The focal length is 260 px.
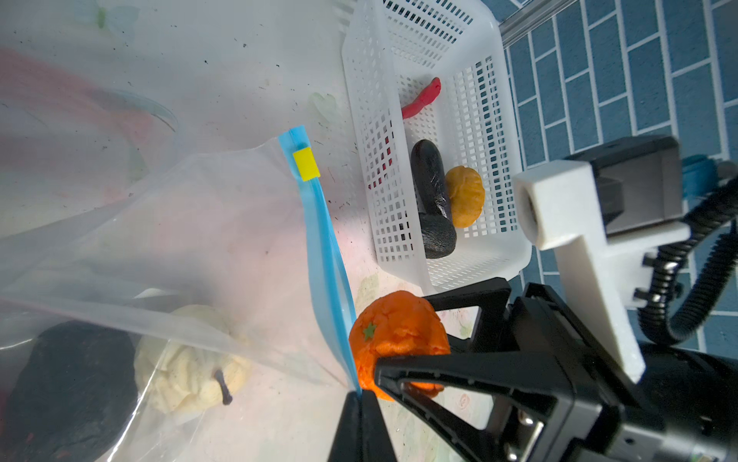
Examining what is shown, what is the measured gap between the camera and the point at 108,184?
193 mm

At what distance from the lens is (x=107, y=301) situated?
0.188 metres

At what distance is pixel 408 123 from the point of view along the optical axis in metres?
0.382

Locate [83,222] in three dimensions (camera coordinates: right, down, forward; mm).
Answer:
(-196, -20, 184)

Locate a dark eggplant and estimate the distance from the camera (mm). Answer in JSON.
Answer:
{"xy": [430, 191], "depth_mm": 345}

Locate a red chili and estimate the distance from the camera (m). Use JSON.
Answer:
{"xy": [423, 97], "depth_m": 0.367}

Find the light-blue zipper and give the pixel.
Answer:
[318,225]

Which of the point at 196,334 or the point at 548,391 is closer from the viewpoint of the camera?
the point at 548,391

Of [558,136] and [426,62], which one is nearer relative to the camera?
[426,62]

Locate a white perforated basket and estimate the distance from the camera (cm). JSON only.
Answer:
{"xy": [491, 121], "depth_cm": 38.1}

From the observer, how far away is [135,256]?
199 millimetres

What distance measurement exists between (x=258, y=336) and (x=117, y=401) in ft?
0.340

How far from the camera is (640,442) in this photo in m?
0.090

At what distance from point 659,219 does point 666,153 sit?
0.065 feet

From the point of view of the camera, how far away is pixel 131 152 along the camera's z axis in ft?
0.663

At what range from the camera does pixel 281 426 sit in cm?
25.6

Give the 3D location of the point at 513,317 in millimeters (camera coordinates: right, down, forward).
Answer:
(89, 35, 148)

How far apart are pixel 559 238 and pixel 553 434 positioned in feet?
0.222

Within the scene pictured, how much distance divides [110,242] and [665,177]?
0.997 ft

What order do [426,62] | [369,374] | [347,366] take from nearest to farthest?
[347,366]
[369,374]
[426,62]

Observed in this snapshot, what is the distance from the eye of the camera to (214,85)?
0.241 meters
